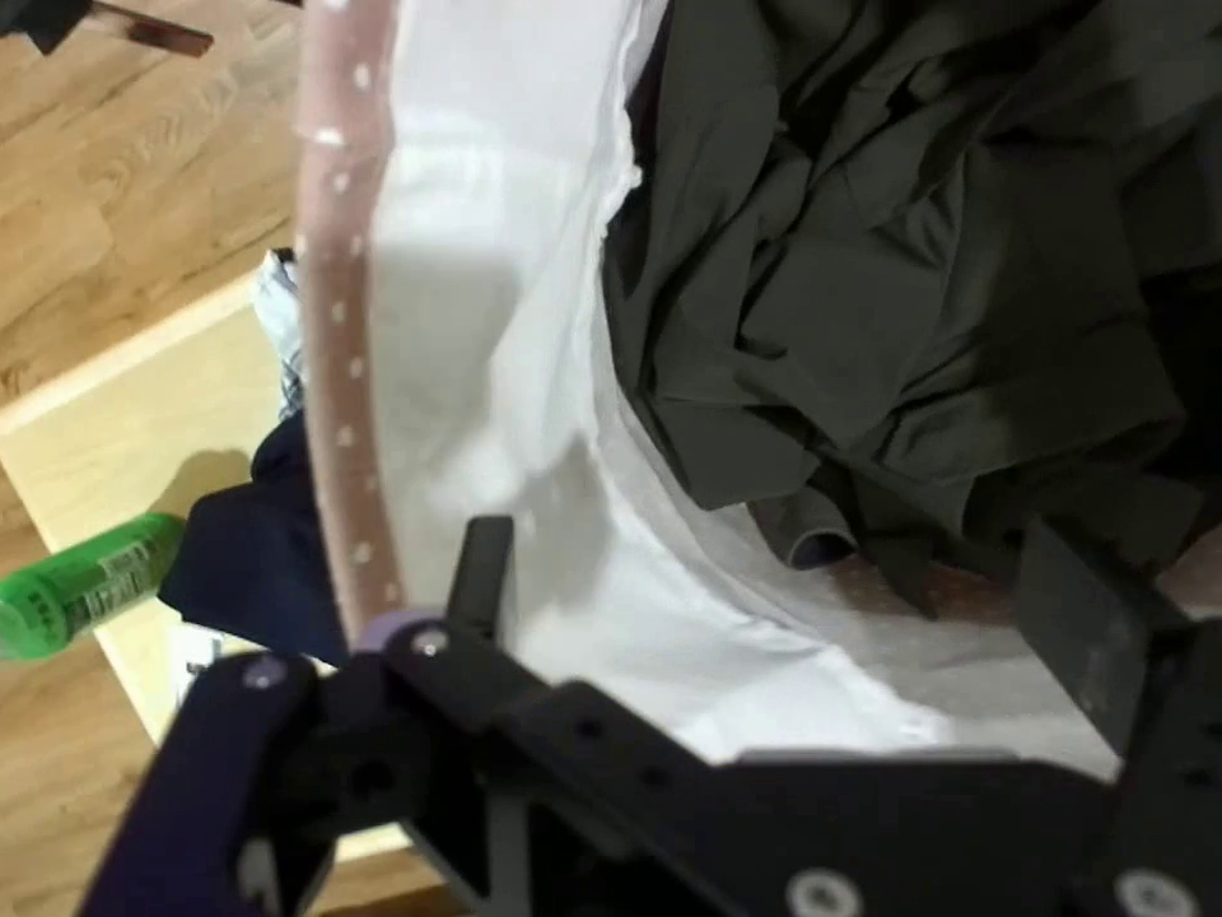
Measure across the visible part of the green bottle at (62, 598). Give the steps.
True span ≈ 6.1 cm
Opposite edges: (41, 559), (82, 634)
Apparent span = sqrt((82 - 41)^2 + (634 - 559)^2) = 85 px
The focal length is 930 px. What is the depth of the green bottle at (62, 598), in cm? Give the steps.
Distance from the camera = focal length * true span / apparent span = 930 * 6.1 / 85 = 66.7 cm
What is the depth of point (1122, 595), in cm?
13.2
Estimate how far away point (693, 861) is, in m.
0.072
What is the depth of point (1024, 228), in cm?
40.4
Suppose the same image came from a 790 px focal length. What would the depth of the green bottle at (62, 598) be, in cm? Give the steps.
Distance from the camera = focal length * true span / apparent span = 790 * 6.1 / 85 = 56.7 cm
